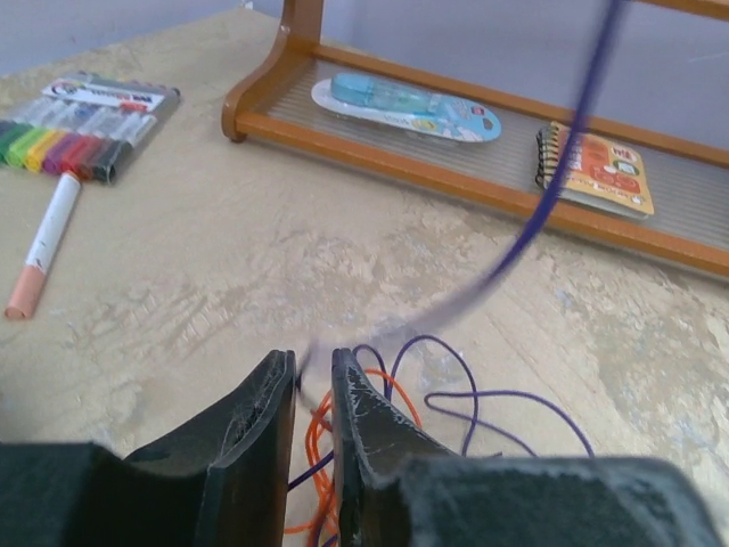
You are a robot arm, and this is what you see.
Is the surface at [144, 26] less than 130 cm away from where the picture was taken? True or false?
True.
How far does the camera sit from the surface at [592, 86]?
I'd say 47.3 cm.
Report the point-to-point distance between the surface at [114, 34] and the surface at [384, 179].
Around 34.8 cm, point to point.
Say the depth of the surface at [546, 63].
The camera is 49.3 cm from the surface at [546, 63].
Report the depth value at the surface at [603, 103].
49.3 cm.
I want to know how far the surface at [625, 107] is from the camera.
I'd say 48.7 cm.
